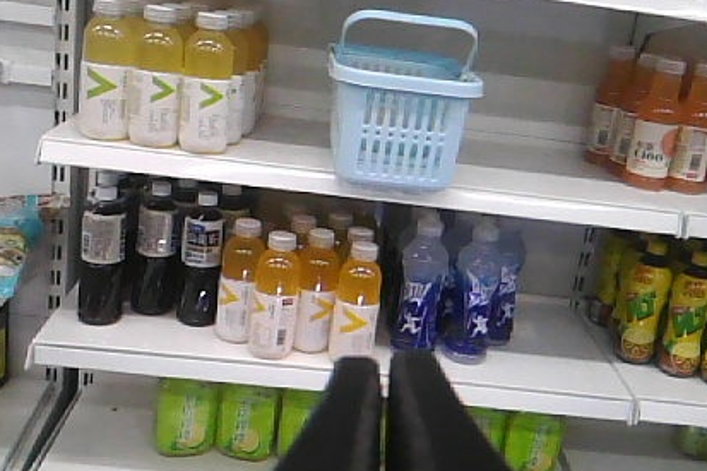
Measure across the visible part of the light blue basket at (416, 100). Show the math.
True size ≈ 17.0 cm
Edges: (334, 100), (469, 100)
Size in the image = 469 − 334 = 135 px
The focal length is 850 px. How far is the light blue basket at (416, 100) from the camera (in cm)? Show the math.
Depth = focal length × true size ÷ size in the image = 850 × 17.0 ÷ 135 = 107.0 cm
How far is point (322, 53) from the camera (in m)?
1.430
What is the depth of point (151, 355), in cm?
119.8
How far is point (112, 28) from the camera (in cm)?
109.3
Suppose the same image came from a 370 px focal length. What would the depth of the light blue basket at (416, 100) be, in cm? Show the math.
Depth = focal length × true size ÷ size in the image = 370 × 17.0 ÷ 135 = 46.6 cm
